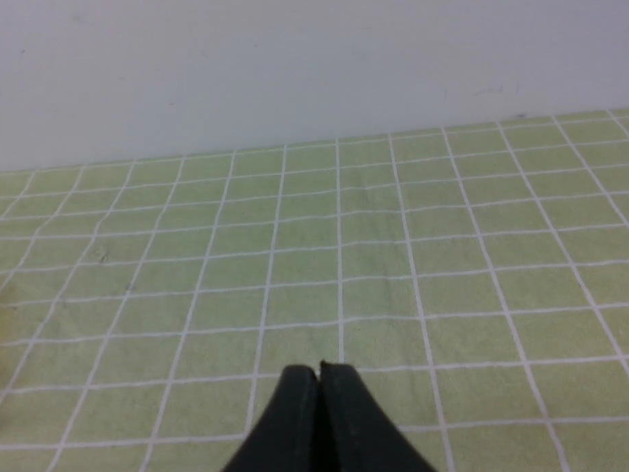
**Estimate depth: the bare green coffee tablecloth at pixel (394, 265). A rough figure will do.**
45 cm

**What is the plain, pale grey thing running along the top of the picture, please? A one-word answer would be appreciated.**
Wall

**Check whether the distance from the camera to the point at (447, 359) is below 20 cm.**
no

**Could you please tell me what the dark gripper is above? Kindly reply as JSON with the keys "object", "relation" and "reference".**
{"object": "dark gripper", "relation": "above", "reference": "green surface with pale grid lines"}

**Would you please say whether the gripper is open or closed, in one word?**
Closed

